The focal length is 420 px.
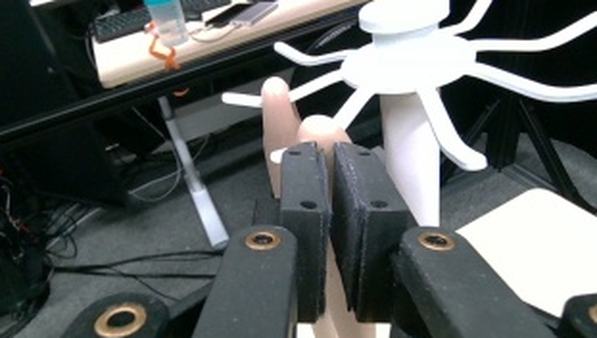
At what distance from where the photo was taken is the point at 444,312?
0.194 feet

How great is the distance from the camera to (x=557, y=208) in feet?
2.012

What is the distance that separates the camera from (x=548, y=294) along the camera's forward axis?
0.506 m

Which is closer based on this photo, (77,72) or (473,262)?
(473,262)

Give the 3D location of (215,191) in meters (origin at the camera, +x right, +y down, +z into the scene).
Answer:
(-0.361, 0.097, 1.822)

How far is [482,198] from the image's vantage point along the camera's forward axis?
1.531 m

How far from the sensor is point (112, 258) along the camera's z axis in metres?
1.590

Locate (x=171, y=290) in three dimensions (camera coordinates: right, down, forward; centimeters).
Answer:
(-43.7, 42.1, 142.4)

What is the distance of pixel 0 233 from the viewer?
1469 millimetres

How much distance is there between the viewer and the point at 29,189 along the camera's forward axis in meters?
1.819

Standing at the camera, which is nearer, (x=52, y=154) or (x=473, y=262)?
(x=473, y=262)

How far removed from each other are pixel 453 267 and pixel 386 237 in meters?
0.017

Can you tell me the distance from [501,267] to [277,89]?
1.735 feet

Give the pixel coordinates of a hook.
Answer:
[262,100]

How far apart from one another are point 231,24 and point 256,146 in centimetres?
91.2

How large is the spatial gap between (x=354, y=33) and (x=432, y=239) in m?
0.996

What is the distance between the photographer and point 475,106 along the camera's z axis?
1.536m

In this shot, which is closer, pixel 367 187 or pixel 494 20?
pixel 367 187
